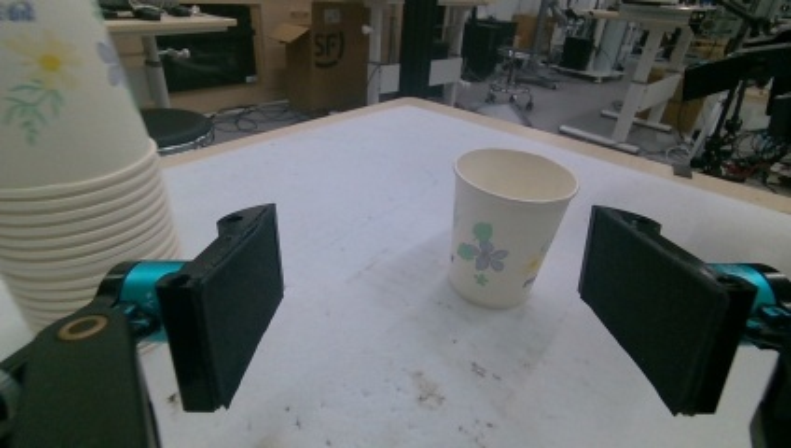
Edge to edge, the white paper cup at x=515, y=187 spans 0.055 meters.
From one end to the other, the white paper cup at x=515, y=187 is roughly 0.096 meters.
